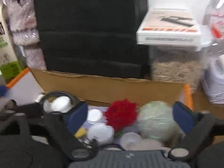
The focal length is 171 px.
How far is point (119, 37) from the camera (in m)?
0.314
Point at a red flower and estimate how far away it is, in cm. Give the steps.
Pixel: (122, 114)
Edges: (106, 121), (137, 106)
Apparent span = √((137 - 106)² + (121 - 106)²) = 34 px
Real span ≈ 5.5 cm
Depth = focal length × real span / apparent span = 171 × 5.5 / 34 = 27.7 cm
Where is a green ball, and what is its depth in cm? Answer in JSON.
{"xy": [156, 122], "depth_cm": 22.2}
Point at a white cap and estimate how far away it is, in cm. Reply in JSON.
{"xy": [101, 134], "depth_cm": 23.6}
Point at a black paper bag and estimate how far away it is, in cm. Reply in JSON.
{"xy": [90, 1], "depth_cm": 29.4}
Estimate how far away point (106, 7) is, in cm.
29.1
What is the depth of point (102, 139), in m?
0.229
